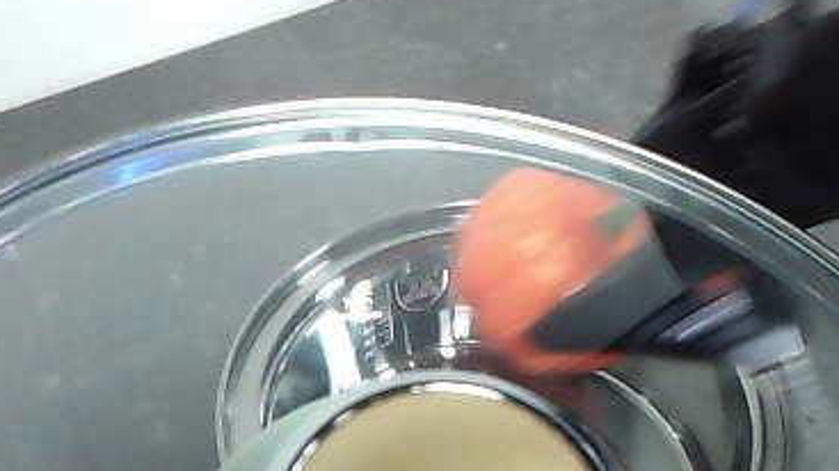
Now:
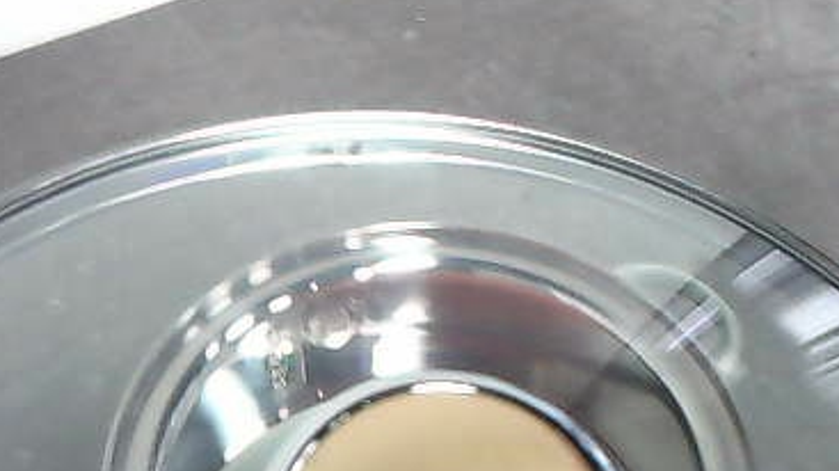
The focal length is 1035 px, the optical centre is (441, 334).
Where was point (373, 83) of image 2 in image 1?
[466, 89]
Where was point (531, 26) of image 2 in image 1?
[615, 37]
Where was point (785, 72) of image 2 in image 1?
out of view
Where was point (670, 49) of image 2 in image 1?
hidden
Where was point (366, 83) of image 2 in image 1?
[459, 89]
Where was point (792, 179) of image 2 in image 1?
out of view
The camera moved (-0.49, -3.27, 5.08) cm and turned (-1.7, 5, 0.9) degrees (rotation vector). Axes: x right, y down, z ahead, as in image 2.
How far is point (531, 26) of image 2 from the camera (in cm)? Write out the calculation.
Same point in image 1: (615, 37)
Lens distortion: small
With the camera's turn undone = (615, 37) rotated by (1.7, -5, -0.9) degrees = (519, 5)
Shift in y = 5 - 26 = -21 px
Pixels from centre = 5 - 334 = -329 px
Depth = (focal length · move down - pixels from centre · move ahead) / shift = (1035 · (-3.27) - (-329) · 5.08) / (-21) = (-3384.45 - (-1671.32)) / (-21) = -1713.13 / (-21) = 81.6 cm
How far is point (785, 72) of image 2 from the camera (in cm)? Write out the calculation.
Same point in image 1: out of view, so can't triangulate
Depth by eye ≈ 78.4 cm
